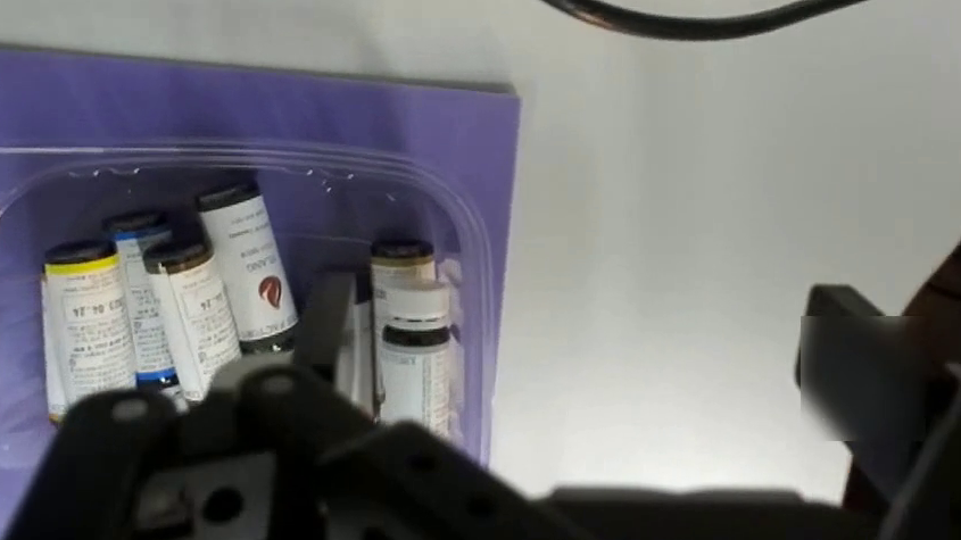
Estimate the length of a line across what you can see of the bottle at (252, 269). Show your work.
Real span ≈ 2.1 cm
Endpoints: (223, 279), (280, 261)
Apparent span = sqrt((280 - 223)^2 + (279 - 261)^2) = 60 px
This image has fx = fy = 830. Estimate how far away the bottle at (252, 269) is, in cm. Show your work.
Depth = focal length * real span / apparent span = 830 * 2.1 / 60 = 29.1 cm
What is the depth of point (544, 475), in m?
0.337
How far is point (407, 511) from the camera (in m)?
0.084
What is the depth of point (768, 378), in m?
0.333
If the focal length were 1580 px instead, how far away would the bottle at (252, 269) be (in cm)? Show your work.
Depth = focal length * real span / apparent span = 1580 * 2.1 / 60 = 55.3 cm
